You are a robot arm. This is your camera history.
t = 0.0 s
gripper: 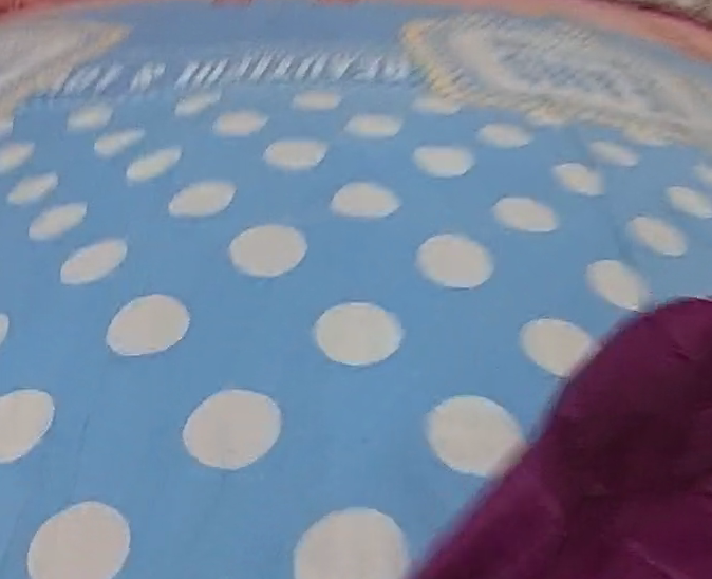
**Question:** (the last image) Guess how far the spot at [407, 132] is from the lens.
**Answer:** Around 36.6 centimeters

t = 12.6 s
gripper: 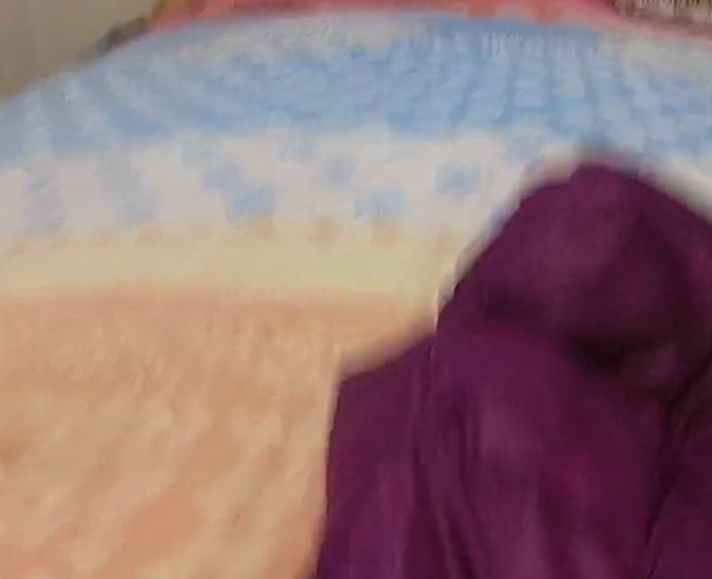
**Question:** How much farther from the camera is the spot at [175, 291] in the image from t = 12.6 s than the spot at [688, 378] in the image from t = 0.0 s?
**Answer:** 12.8 centimeters

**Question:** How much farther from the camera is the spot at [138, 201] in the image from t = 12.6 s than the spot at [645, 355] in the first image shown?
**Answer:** 23.1 centimeters

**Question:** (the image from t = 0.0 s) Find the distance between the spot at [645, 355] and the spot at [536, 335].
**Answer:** Around 7.3 centimeters

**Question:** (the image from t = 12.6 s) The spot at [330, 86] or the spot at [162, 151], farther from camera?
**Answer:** The spot at [330, 86]

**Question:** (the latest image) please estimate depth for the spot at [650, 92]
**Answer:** Around 58.8 centimeters

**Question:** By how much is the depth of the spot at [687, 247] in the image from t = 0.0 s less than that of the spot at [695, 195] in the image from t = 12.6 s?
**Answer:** 6.4 centimeters

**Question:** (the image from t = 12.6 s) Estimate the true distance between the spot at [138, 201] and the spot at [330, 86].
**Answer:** Around 27.0 centimeters

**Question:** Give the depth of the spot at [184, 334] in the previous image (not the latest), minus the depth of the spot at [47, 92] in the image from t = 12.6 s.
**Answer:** -61.3 centimeters

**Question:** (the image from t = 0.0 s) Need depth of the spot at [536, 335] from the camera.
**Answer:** Around 22.8 centimeters

